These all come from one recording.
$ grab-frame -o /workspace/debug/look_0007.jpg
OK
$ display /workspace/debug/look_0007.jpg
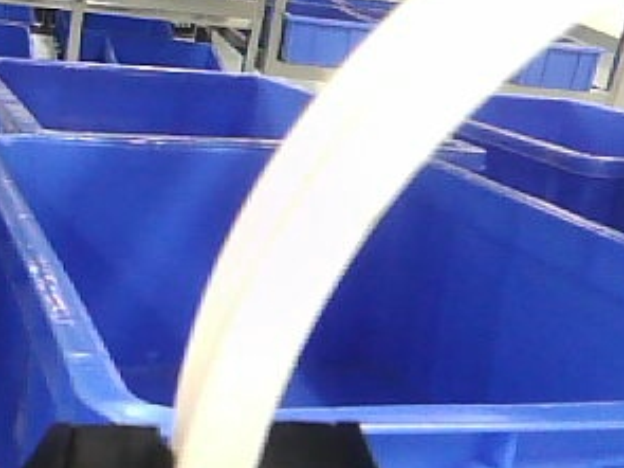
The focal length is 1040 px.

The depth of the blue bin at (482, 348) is 66.3cm.
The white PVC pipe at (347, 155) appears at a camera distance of 9.4cm.
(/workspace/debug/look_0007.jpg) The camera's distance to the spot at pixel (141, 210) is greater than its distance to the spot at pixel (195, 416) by 60.1cm.
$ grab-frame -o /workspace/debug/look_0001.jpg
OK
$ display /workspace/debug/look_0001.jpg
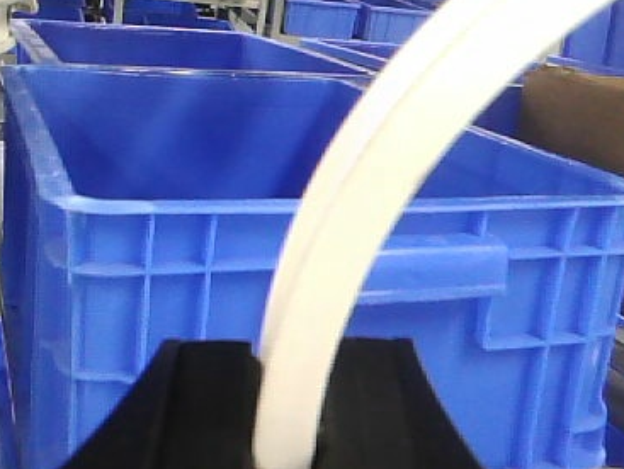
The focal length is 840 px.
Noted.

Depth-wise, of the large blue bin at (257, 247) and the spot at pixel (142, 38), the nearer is the large blue bin at (257, 247).
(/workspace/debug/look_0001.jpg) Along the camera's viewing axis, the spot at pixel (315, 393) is 10.1cm out.
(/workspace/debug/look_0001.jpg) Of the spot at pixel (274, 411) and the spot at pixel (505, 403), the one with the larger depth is the spot at pixel (505, 403).
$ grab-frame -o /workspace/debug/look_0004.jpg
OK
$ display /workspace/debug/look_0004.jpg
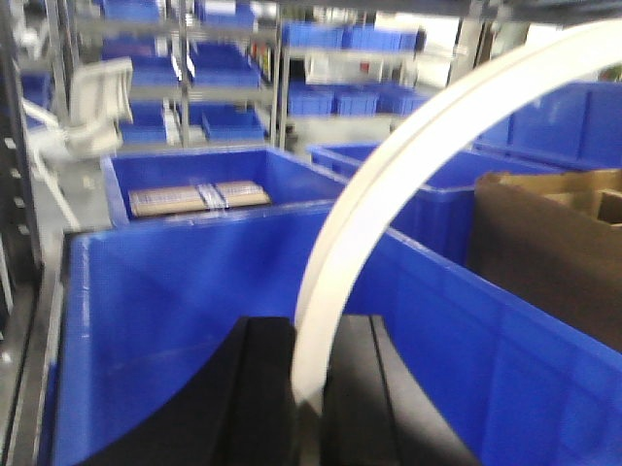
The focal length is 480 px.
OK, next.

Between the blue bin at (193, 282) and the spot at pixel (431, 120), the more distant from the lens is the blue bin at (193, 282).
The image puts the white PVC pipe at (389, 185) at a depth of 9.7cm.
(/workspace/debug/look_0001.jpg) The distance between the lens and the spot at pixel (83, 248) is 35.1cm.
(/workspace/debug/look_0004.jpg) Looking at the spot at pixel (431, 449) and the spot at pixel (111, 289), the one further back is the spot at pixel (111, 289).
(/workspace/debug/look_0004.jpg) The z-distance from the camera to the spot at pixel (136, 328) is 55.5cm.
